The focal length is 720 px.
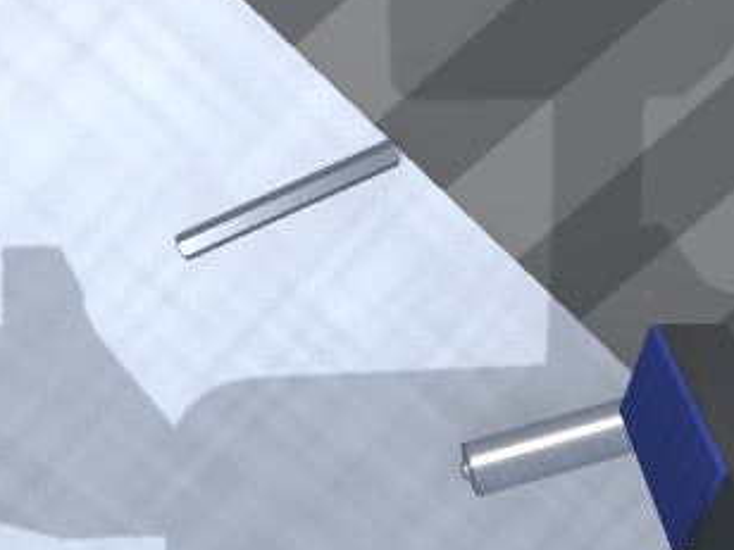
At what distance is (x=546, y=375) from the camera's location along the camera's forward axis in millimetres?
150

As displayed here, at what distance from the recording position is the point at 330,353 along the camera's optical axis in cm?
14.3

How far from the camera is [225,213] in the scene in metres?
0.131

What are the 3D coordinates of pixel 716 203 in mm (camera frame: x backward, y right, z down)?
(-147, 69, -14)

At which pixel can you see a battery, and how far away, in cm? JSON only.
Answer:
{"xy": [544, 448], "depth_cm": 14.3}

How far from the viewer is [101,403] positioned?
0.139 meters

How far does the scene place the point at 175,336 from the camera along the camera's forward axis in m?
0.138

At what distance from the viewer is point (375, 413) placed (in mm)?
147

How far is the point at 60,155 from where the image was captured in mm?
127

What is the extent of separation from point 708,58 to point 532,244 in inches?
1.91

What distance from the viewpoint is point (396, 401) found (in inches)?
5.79

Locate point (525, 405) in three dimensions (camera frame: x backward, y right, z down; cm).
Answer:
(-15.1, 3.2, 2.7)
